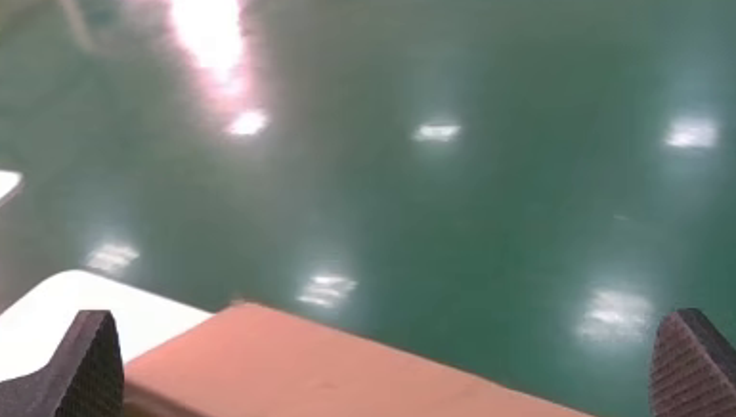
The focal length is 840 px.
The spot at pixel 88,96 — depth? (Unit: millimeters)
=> Depth: 3867 mm.
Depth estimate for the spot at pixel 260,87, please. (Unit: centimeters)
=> Roughly 352.4 cm from the viewpoint.
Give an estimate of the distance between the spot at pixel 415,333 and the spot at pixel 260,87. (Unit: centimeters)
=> They're about 174.7 cm apart.
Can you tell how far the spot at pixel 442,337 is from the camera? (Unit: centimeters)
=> Roughly 205.1 cm.
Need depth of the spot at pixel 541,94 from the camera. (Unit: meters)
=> About 2.957 m from the camera.
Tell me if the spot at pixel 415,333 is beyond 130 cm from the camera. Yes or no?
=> Yes
